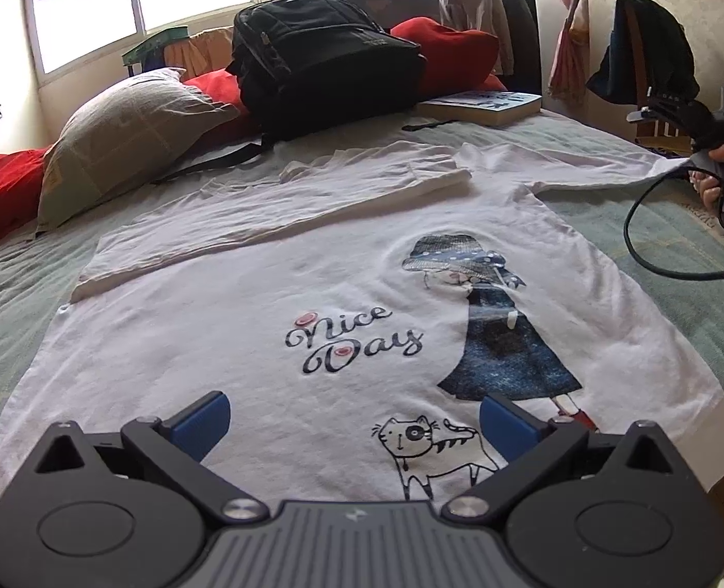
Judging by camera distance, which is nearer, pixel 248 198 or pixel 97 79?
pixel 248 198

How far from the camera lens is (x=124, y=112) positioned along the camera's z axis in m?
0.596

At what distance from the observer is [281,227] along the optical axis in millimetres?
324

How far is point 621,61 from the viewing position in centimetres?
84.1

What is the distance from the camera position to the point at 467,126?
0.621 m

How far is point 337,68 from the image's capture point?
56.9cm

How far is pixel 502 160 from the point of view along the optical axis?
0.417 meters

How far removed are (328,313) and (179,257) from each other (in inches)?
6.56

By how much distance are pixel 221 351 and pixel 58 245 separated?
46.2cm

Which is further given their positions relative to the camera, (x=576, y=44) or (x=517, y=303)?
(x=576, y=44)

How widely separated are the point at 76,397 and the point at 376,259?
0.230 m

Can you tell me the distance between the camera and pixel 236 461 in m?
0.157

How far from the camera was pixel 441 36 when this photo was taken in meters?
0.828

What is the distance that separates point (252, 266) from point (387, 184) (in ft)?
0.539

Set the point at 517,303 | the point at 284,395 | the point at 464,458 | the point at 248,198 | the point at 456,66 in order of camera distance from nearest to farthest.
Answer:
the point at 464,458
the point at 284,395
the point at 517,303
the point at 248,198
the point at 456,66

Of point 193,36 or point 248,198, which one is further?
point 193,36

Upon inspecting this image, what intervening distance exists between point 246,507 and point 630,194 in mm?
469

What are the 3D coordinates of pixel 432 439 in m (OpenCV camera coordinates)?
(0.031, 0.064, 0.159)

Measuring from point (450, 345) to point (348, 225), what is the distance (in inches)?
6.20

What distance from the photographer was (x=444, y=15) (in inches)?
65.83

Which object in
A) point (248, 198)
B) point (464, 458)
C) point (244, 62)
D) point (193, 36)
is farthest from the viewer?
point (193, 36)

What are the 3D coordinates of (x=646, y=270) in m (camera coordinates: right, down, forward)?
(0.223, -0.021, 0.241)

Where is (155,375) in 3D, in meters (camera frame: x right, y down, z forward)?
(-0.124, 0.048, 0.204)
